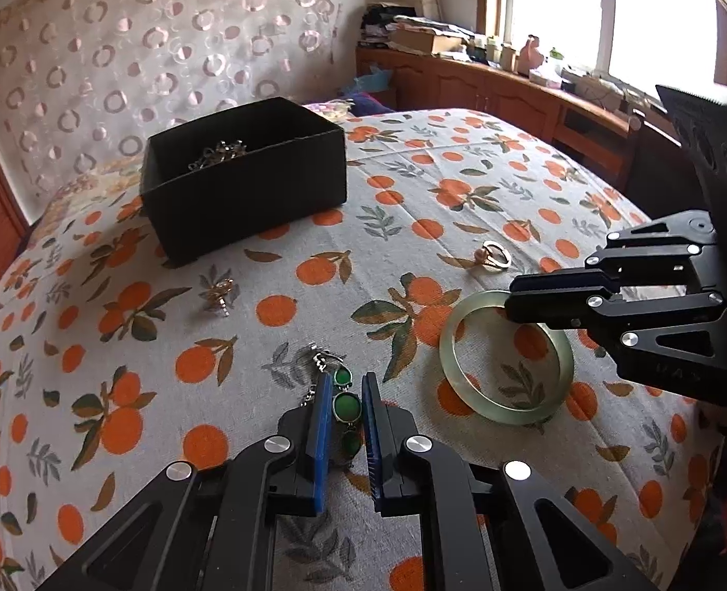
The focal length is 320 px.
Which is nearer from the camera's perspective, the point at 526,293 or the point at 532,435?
the point at 532,435

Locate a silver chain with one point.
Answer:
[218, 152]

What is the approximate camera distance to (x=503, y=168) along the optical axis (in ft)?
0.90

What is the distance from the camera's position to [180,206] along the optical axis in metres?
0.15

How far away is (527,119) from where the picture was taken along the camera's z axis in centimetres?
108.6

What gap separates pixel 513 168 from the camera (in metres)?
0.28

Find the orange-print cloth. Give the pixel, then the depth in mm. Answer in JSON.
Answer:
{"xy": [244, 365], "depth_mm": 137}

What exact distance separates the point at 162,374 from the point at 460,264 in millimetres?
173

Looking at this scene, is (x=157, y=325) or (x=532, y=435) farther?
(x=157, y=325)

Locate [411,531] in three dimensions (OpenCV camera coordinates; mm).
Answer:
(19, 85, 92)

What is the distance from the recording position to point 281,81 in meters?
1.68

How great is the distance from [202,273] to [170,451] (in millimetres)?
107

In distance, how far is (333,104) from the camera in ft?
4.14

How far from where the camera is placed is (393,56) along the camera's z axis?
1.54 meters

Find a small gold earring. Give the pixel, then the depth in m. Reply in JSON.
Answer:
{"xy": [218, 295], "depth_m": 0.160}

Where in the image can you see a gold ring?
[483, 257]

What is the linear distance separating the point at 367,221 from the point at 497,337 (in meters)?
0.11

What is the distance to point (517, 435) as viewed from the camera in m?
0.12

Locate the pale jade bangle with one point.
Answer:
(507, 413)

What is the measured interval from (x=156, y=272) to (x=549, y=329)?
0.24m

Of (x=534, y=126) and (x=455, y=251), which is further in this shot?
(x=534, y=126)

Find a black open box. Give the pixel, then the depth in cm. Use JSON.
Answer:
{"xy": [255, 199], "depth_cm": 17.9}

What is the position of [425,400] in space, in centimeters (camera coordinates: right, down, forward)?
(2.6, 4.4, 12.8)
